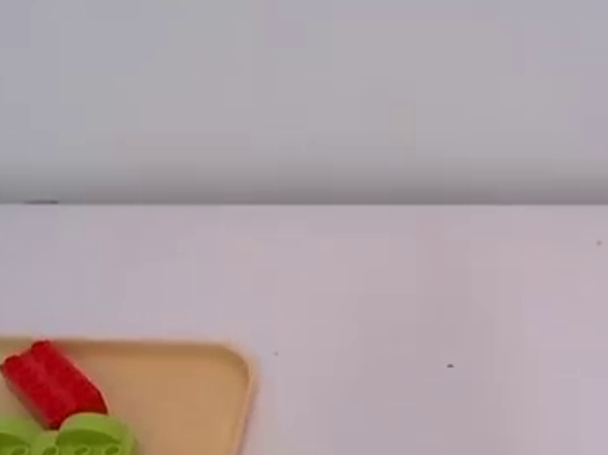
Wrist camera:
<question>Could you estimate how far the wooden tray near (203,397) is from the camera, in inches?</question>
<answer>The camera is 15.5 inches from the wooden tray near (203,397).</answer>
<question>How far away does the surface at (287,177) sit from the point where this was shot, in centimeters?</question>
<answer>Around 58.1 centimeters.</answer>
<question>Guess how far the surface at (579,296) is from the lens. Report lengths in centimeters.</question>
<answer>Approximately 44.2 centimeters.</answer>
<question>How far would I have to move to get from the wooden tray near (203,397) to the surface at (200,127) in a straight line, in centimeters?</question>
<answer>approx 24.9 centimeters</answer>
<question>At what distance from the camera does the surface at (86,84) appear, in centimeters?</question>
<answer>55.9 centimeters from the camera.</answer>
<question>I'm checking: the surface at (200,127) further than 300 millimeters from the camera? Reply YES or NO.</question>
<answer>YES</answer>
